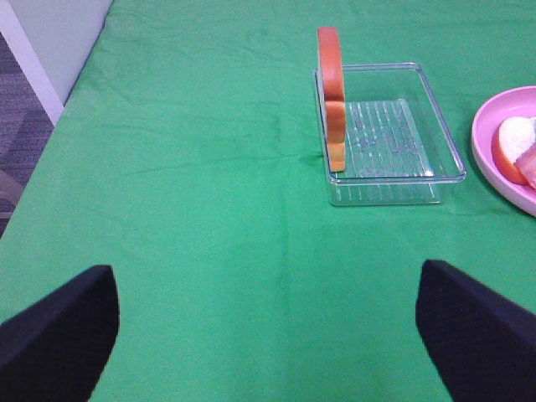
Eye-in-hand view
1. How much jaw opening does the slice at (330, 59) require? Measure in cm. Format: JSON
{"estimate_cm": 2.2}
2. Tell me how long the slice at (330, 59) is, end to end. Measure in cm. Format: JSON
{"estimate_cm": 15.2}
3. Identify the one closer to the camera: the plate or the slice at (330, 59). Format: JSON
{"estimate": "slice"}
